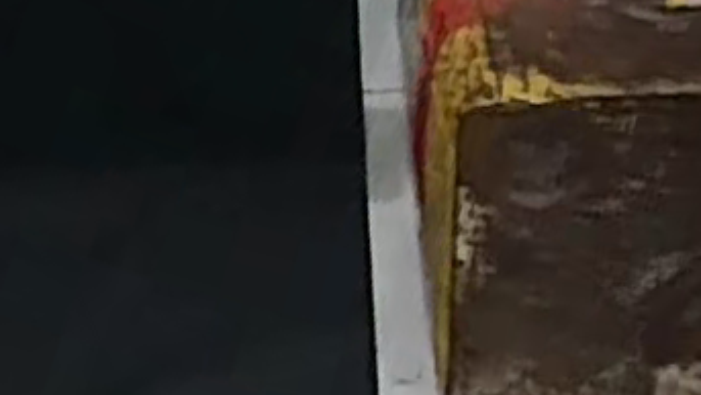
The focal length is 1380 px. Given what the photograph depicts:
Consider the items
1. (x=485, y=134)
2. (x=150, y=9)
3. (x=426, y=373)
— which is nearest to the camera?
(x=485, y=134)

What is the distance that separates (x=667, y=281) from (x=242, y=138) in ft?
1.085

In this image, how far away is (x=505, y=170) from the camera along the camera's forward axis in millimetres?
638

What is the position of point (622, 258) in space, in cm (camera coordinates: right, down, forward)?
(13.1, 3.0, 66.2)

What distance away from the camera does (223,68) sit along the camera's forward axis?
871mm

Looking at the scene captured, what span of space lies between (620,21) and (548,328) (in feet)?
0.520

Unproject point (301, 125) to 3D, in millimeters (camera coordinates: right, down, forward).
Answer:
(-31, -46, 886)

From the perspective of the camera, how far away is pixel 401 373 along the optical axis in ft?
2.600

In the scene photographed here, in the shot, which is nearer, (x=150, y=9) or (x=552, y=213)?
(x=552, y=213)

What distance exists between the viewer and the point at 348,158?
90.3 cm

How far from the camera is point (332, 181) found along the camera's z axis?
2.992ft

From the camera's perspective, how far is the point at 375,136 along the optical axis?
1048 mm

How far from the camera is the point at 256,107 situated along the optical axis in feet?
2.895

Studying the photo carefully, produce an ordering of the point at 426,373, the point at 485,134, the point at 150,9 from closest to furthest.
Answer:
the point at 485,134, the point at 426,373, the point at 150,9

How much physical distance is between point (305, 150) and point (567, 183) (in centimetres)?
29.4

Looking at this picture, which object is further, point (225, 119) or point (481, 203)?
point (225, 119)

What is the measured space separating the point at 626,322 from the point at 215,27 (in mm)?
321

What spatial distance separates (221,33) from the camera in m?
0.854

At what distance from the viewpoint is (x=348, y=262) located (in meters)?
0.934

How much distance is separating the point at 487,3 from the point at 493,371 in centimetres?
19.1

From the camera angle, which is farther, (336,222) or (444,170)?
(336,222)

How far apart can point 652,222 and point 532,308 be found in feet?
0.251

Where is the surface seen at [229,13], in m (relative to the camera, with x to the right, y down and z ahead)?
(-0.073, -0.111, 0.843)
